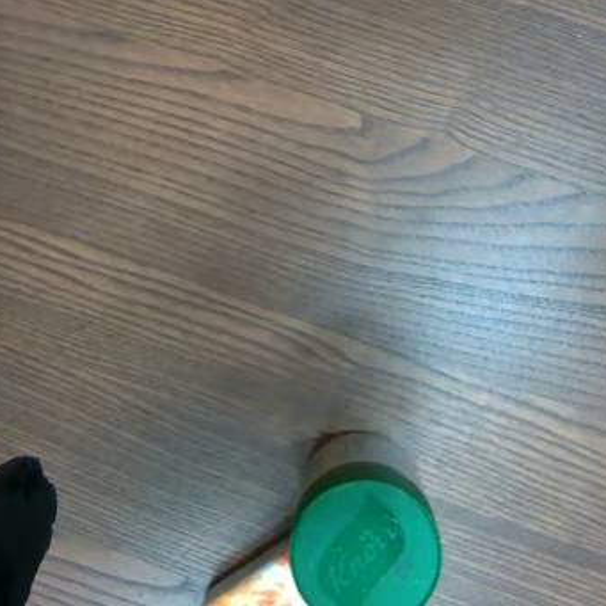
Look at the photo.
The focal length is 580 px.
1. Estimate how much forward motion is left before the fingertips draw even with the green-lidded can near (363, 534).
10.2 centimetres
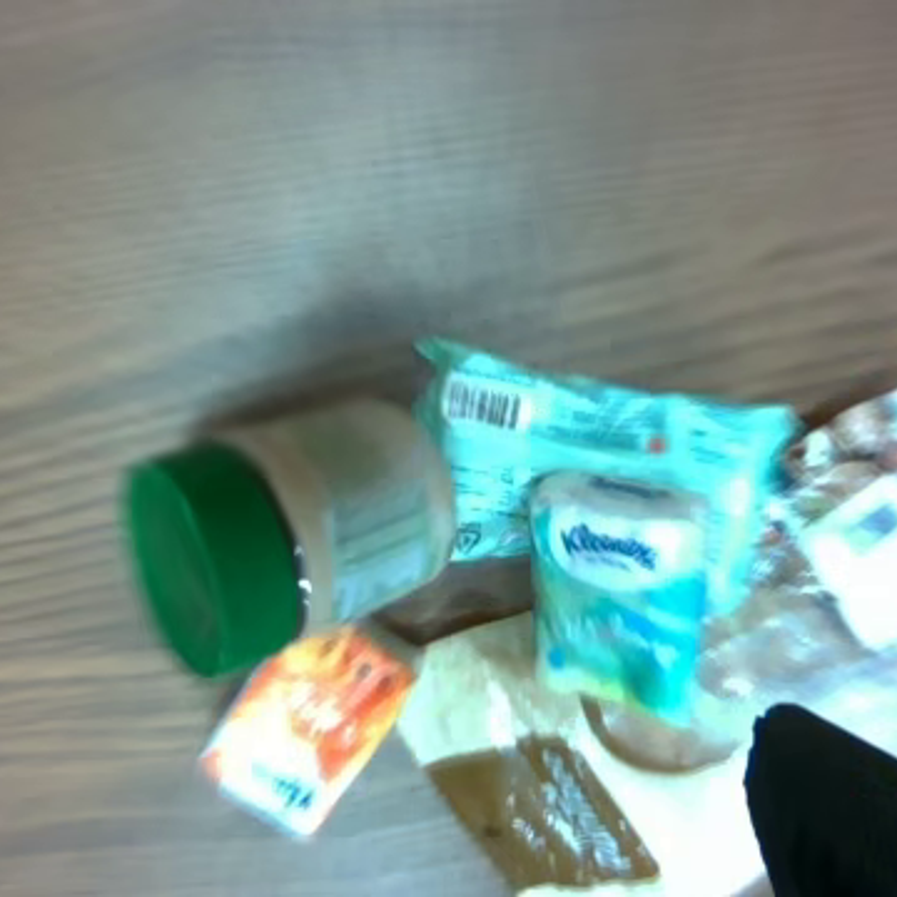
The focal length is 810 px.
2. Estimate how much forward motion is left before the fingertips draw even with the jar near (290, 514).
11.0 centimetres
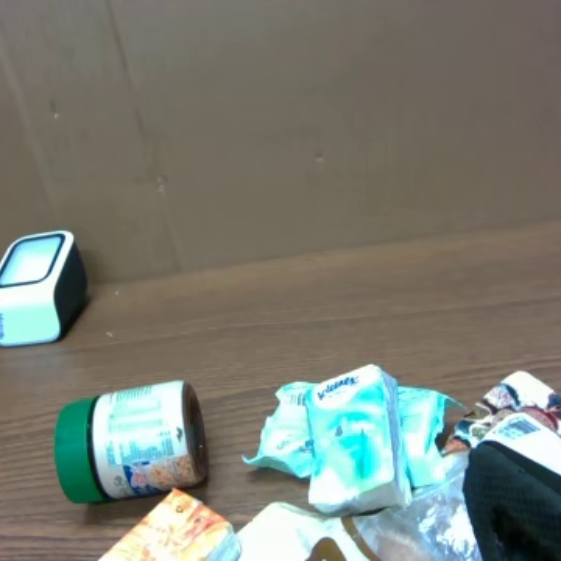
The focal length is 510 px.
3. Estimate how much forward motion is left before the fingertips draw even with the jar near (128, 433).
16.3 centimetres
